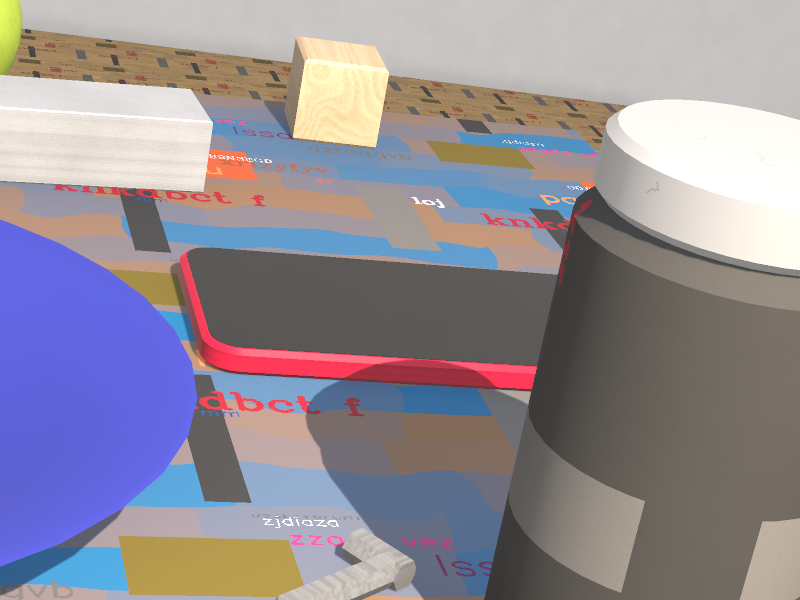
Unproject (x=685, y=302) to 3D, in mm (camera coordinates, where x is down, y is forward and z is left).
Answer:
(0, 334, -53)

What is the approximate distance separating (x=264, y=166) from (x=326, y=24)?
3.51 m

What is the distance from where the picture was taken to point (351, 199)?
65.7 centimetres

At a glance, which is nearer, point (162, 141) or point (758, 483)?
point (758, 483)

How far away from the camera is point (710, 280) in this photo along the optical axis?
13.12 inches

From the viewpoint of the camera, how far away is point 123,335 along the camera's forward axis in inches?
18.56

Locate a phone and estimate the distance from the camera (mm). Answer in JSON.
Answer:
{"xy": [365, 318], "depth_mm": 538}

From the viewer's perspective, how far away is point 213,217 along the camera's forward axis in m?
0.61

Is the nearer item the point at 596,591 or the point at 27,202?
the point at 596,591

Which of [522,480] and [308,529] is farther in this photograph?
[308,529]

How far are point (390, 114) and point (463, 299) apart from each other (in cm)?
21.4

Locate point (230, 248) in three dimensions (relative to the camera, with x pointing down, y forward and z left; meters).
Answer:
(-0.017, 0.592, 0.056)

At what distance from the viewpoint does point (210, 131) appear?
2.054 ft

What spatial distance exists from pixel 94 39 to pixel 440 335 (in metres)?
3.63

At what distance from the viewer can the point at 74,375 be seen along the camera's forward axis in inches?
18.12

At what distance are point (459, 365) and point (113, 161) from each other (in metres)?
0.17

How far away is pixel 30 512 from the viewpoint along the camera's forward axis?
1.282ft

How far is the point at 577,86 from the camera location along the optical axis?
14.078 feet
